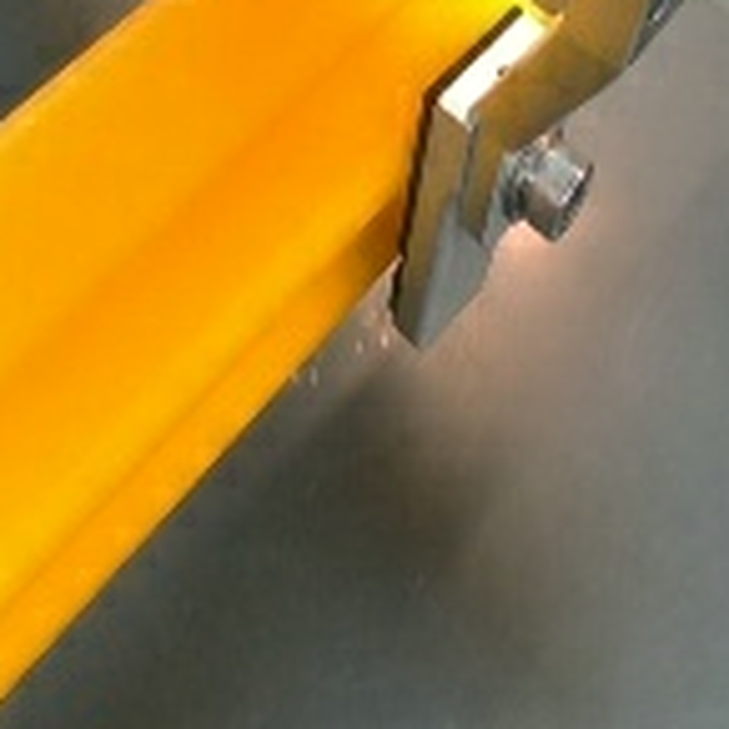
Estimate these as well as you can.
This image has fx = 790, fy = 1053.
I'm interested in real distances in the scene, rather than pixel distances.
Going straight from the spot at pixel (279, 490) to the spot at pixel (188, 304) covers 6.9 cm.
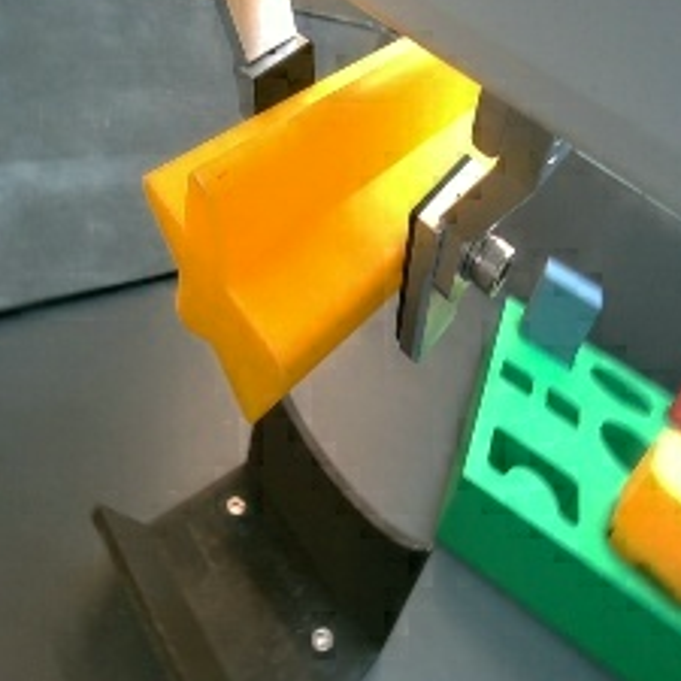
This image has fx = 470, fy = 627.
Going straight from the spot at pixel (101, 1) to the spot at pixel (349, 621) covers 42.2 cm.
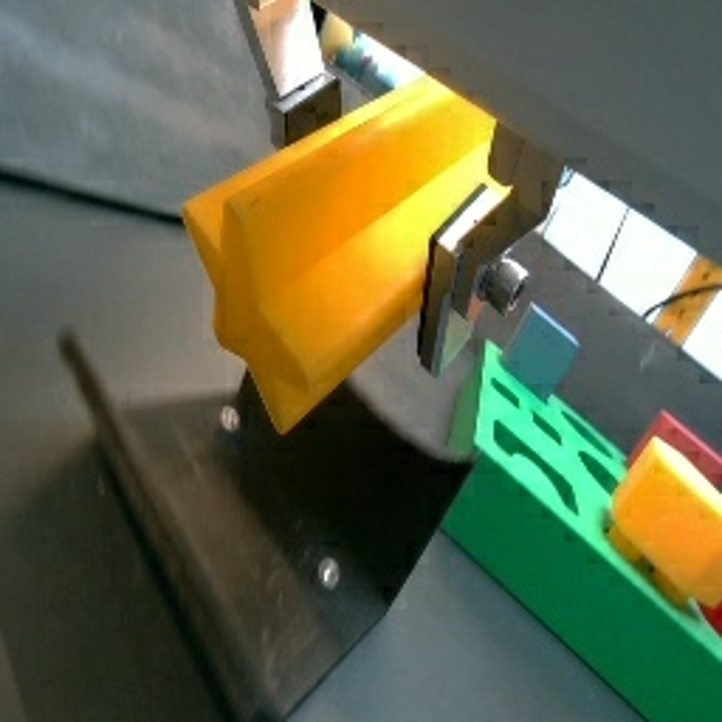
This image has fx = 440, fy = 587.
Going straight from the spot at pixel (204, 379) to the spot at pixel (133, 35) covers 24.7 cm.
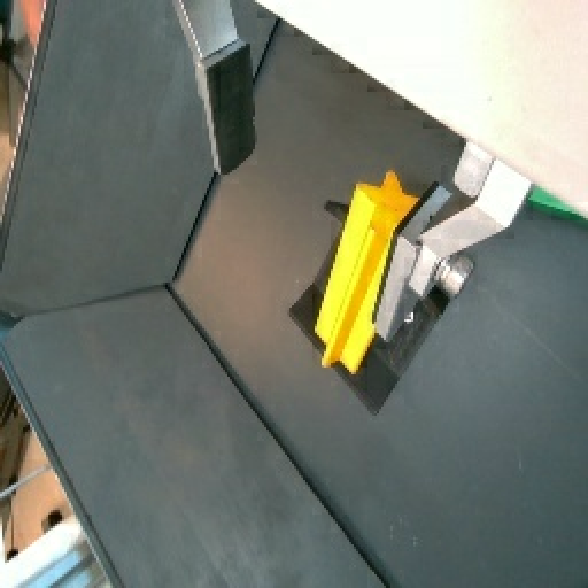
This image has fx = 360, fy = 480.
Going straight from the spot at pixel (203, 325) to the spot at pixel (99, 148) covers 20.7 cm.
